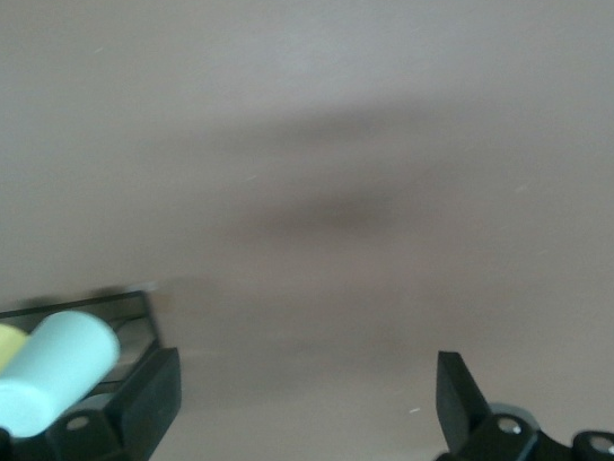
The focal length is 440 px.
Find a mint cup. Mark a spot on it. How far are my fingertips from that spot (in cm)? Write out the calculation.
Where the fingertips would meet: at (312, 360), depth: about 16.4 cm
Mint cup: at (52, 368), depth: about 35.7 cm
Ahead = object depth - fingertip depth = 35.7 - 16.4 = 19.3 cm
Right of the fingertips: about -22.8 cm
Down from the fingertips: about 7.8 cm
Total distance = sqrt(ahead^2 + right^2 + down^2) = sqrt(19.3^2 + (-22.8)^2 + 7.8^2) = 30.9 cm
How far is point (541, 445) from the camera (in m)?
0.102
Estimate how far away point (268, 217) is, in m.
0.470
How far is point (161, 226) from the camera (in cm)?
47.0
